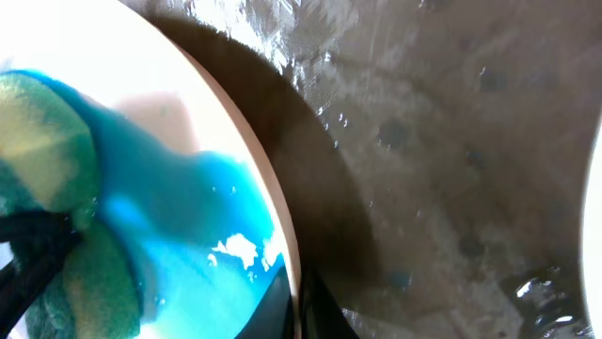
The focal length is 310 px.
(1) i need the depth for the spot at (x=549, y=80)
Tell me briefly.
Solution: About 6.3cm from the camera.
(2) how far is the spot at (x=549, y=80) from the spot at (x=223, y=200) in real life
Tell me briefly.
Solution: Close to 8.9cm.
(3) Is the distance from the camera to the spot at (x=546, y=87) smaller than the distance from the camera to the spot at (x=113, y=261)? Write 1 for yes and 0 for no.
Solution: 1
